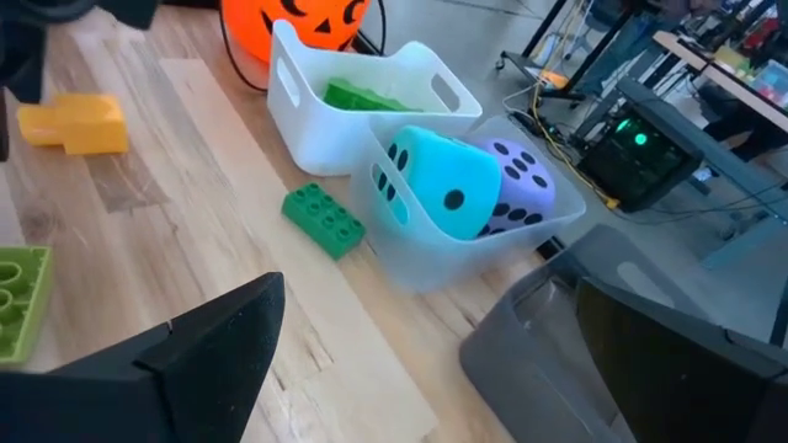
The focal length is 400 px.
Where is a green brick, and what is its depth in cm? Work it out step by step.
Position in the image: (315, 213)
Opposite edges: (293, 192), (354, 246)
Size in the image = √((354 − 293)² + (246 − 192)²) = 81 px
Real size ≈ 6.5 cm
Depth = focal length × real size / size in the image = 400 × 6.5 / 81 = 32.1 cm
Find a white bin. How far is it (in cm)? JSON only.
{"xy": [321, 128], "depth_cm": 33.1}
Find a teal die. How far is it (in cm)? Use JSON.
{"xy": [450, 171], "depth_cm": 29.9}
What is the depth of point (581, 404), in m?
0.235
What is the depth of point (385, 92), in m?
0.483
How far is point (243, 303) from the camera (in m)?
0.085
